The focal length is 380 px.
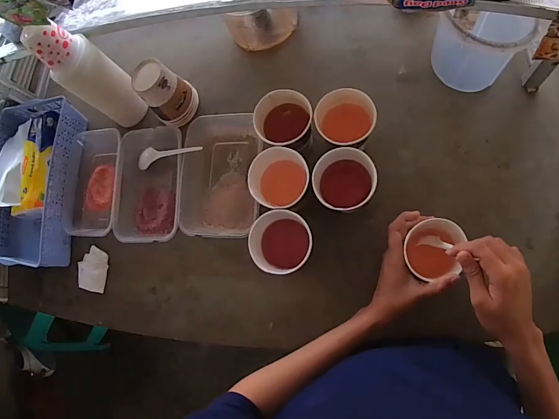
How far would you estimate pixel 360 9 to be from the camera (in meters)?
0.55

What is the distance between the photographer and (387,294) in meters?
0.42

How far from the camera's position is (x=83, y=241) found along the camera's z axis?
0.60 metres

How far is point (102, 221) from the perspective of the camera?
601mm

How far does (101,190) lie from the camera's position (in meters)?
0.61

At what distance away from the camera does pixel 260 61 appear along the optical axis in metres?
0.60

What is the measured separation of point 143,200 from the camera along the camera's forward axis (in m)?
0.58

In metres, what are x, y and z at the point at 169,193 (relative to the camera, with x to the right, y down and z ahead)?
(-0.172, -0.022, 0.575)

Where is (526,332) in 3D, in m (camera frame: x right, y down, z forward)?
(0.233, 0.128, 0.304)

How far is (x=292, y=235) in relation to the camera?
0.53 m

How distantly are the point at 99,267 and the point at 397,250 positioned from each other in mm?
466

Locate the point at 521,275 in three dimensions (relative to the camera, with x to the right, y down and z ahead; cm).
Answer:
(22.9, 6.8, 31.0)

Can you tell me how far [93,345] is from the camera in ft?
4.41

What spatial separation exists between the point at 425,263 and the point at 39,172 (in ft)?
2.06
